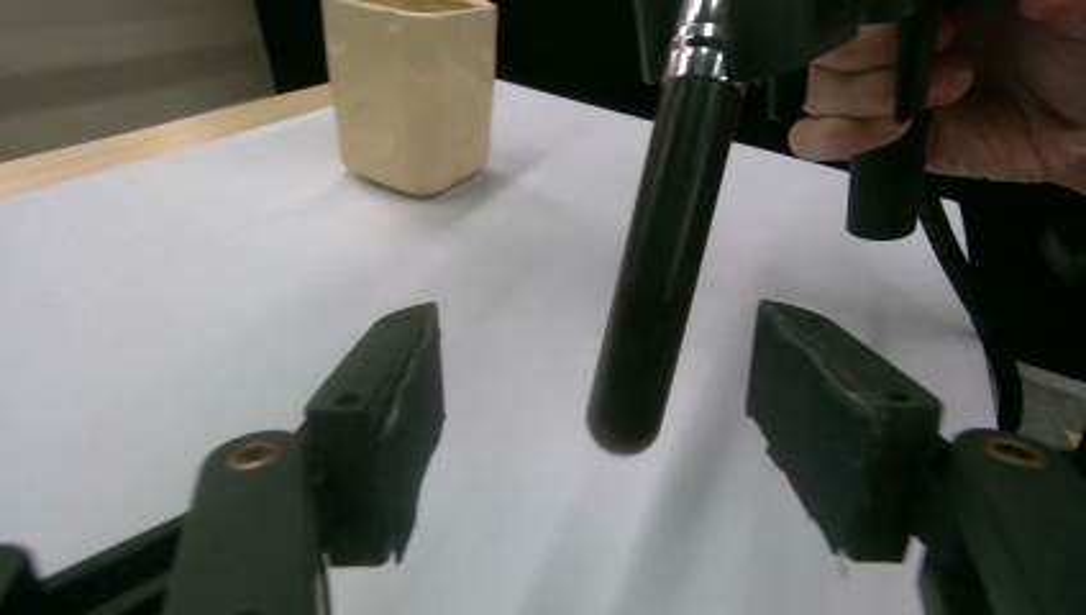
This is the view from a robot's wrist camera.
Input: If the camera's axes are x right, y down, z forward, what are the coordinates of the black handle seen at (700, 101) relative to the camera, in cm?
Output: 2.9, -3.9, 10.4
Input: Provide the 3D position vector of the cup in the camera's frame, axes x right, y down, z forward, in cm.
Output: -7.2, -13.9, 29.4
